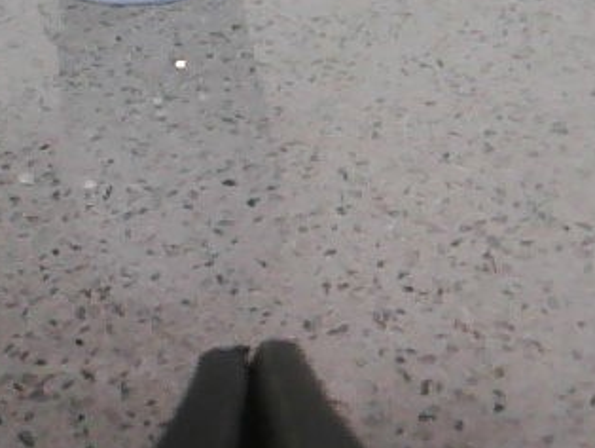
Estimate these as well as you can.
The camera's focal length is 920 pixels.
[INFO] closer to camera (point (275, 61) vs point (116, 319)): point (116, 319)
[INFO] closer to camera (point (290, 133) vs point (590, 262)): point (590, 262)
[INFO] closer to camera (point (243, 67) vs point (370, 230)): point (370, 230)
[INFO] camera depth of point (169, 143) (inches): 8.4
